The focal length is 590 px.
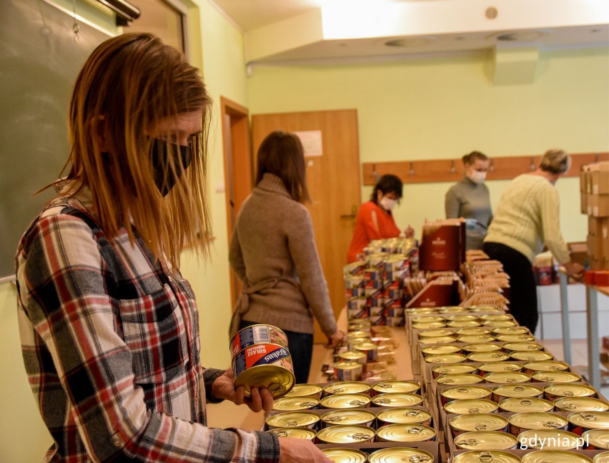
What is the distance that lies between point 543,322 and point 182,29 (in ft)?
12.8

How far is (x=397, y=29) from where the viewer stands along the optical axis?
5066mm

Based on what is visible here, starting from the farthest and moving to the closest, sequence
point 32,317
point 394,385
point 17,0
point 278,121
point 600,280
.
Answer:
1. point 278,121
2. point 600,280
3. point 17,0
4. point 394,385
5. point 32,317

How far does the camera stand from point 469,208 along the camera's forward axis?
517 centimetres

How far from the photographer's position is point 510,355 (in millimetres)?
1495

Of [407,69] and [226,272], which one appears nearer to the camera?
[226,272]

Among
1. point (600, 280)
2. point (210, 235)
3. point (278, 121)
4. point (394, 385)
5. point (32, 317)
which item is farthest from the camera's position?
point (278, 121)

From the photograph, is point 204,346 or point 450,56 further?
point 450,56

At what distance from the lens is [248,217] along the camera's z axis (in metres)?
2.55

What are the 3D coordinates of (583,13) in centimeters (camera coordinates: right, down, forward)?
(232, -181, 491)

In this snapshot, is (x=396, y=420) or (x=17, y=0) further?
(x=17, y=0)

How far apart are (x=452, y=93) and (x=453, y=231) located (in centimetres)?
324

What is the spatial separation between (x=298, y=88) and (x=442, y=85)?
1.43 meters

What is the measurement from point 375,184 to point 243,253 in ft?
11.5

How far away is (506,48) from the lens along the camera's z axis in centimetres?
557

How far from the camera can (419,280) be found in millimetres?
2803

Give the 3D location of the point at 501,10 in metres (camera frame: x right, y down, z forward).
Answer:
(1.65, -1.86, 4.96)

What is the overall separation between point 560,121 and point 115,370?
5854mm

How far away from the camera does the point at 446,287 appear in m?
2.63

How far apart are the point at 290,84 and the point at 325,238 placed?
5.19 feet

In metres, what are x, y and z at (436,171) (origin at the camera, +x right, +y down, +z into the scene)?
(1.32, -0.60, 5.91)

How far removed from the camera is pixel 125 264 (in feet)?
2.87

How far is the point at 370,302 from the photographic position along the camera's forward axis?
2.91 meters
